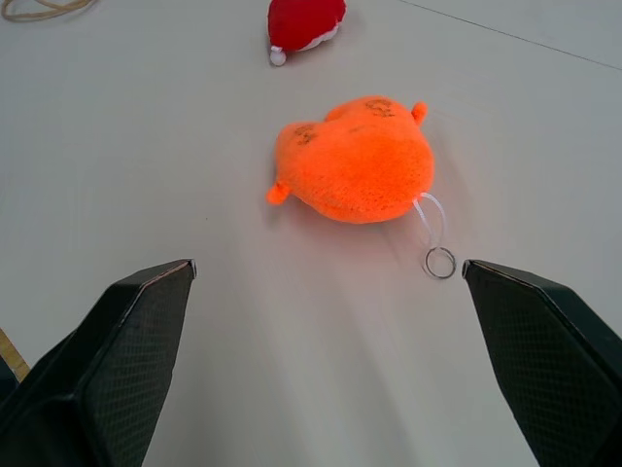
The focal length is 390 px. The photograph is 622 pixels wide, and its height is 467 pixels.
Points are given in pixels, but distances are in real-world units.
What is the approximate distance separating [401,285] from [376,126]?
3.60 inches

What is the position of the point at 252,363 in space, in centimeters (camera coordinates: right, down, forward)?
(-2.9, 7.2, 20.9)

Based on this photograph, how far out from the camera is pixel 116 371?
2.44 inches

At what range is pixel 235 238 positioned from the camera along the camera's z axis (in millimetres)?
248

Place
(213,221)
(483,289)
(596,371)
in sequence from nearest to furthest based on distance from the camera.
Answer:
(596,371) → (483,289) → (213,221)

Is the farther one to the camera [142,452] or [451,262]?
[451,262]

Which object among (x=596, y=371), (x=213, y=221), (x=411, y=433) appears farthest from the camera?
(x=213, y=221)

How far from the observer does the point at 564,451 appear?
6.5cm

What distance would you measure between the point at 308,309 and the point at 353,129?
105 millimetres

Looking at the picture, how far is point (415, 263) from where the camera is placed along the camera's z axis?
230 millimetres

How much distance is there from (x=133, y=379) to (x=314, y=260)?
6.90 inches

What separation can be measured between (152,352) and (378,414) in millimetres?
152

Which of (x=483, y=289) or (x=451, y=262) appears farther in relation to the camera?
(x=451, y=262)

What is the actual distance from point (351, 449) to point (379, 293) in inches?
3.25

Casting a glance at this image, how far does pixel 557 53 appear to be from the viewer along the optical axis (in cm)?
33.3

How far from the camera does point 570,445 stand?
2.51 inches

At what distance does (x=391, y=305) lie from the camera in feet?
0.717

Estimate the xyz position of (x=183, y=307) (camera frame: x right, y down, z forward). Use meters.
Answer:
(-0.030, 0.019, 0.095)

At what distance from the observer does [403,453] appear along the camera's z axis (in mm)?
179

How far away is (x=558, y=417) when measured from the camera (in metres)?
0.067

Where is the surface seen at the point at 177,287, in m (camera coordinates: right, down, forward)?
(-0.030, 0.013, 0.089)

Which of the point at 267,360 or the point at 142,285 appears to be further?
the point at 267,360

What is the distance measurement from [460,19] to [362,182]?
272 millimetres
